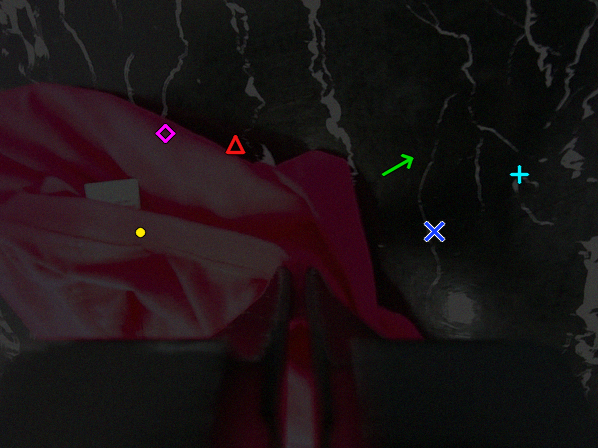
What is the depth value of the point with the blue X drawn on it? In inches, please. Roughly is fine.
6 inches
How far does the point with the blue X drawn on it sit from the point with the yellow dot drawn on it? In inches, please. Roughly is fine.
5 inches
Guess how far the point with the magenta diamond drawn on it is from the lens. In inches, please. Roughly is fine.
7 inches
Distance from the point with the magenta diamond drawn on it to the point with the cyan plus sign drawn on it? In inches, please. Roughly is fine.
6 inches
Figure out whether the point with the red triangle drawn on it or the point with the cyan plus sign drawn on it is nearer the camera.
the point with the cyan plus sign drawn on it
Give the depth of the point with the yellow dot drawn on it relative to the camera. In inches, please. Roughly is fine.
7 inches
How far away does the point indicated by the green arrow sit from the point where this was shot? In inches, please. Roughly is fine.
6 inches
